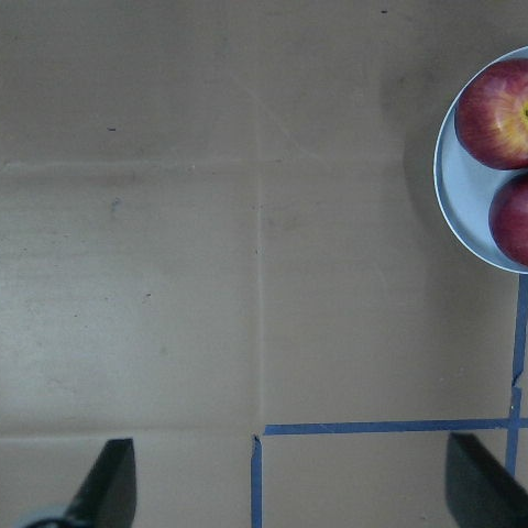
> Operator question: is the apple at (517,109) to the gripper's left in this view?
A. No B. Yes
A
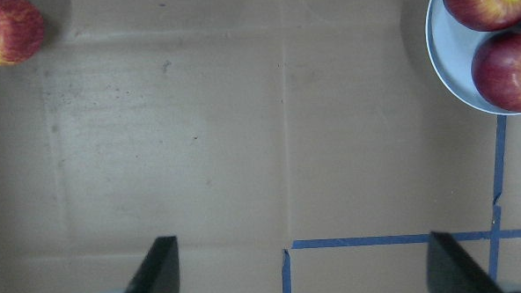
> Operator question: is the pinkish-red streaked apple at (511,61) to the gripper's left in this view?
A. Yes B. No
B
